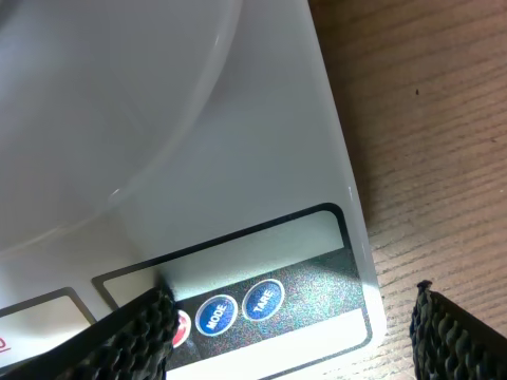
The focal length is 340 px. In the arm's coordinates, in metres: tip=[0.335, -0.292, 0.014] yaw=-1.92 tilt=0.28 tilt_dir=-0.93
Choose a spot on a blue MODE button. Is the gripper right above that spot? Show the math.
Blue MODE button: pixel (216, 315)
Where the gripper would land: (290, 301)
Offset right in the image: about -0.021 m
Offset up in the image: about -0.002 m
Image right, in the arm's axes = (cos(yaw), sin(yaw)) = (cos(-1.92), sin(-1.92)) = (-0.342, -0.940)
Image up, in the arm's axes = (-sin(yaw), cos(yaw)) = (0.940, -0.342)
Move = offset right * image right + offset up * image up = -0.021 * (-0.342, -0.940) + (-0.002) * (0.940, -0.342) = (0.005, 0.020) m
Goal = tip + move = (0.335, -0.292) + (0.005, 0.020) = (0.340, -0.272) m
Length of the move = sqrt(0.005^2 + 0.020^2) = 0.021 m
Lined up (within 0.02 m)? 0.021 >= 0.02, so no
